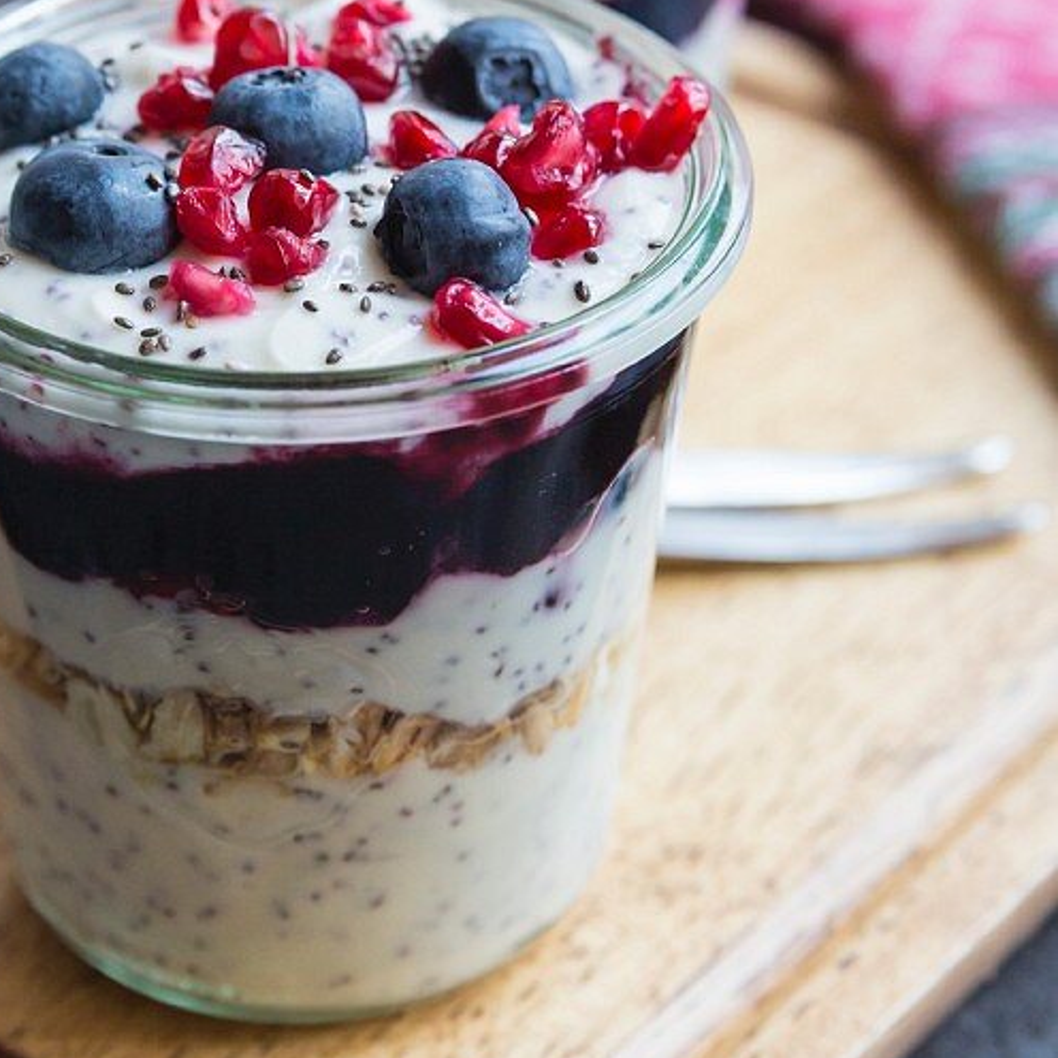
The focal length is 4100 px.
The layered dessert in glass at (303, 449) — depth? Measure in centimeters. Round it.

roughly 41 centimeters

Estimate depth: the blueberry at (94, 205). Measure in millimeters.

roughly 426 millimeters

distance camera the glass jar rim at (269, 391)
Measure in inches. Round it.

roughly 16 inches

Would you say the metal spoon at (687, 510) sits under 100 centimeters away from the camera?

yep

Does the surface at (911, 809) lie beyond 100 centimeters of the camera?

nope

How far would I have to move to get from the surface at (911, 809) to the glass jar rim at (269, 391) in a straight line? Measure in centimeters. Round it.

roughly 12 centimeters

